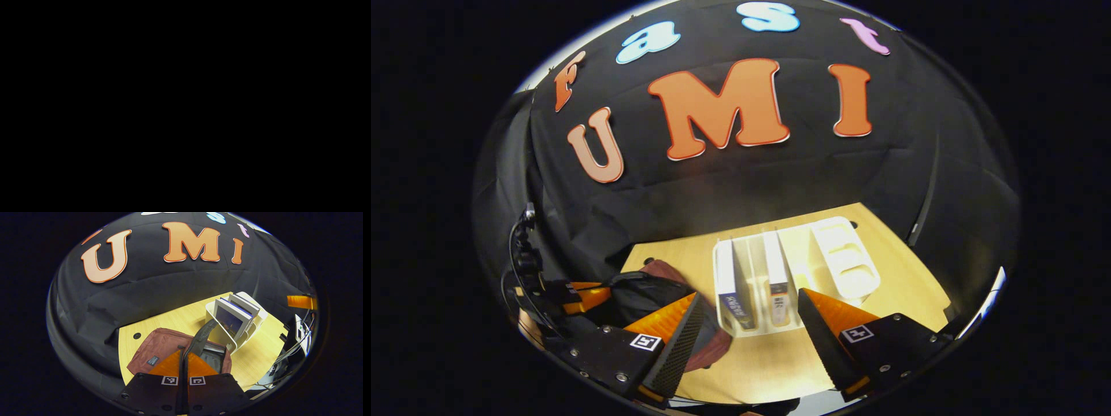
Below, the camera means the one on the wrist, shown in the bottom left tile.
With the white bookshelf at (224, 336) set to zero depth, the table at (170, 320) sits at 0.262 m.
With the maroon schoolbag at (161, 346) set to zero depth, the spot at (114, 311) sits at 0.115 m.
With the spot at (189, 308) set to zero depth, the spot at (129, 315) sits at -0.145 m.
